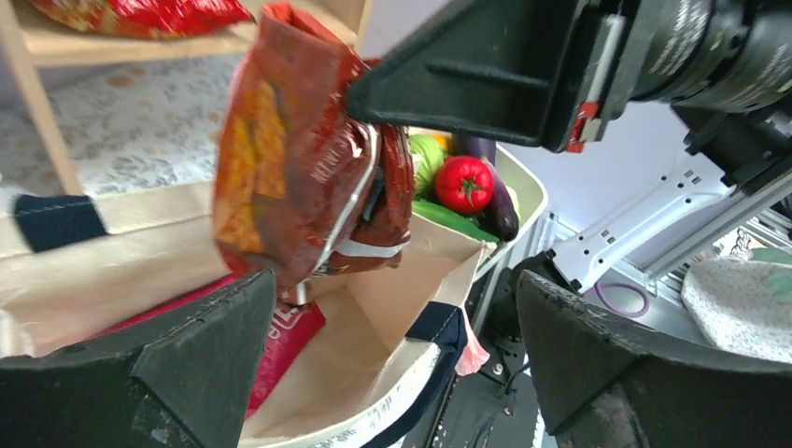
the bag seen at (315, 193) left or right of hand: left
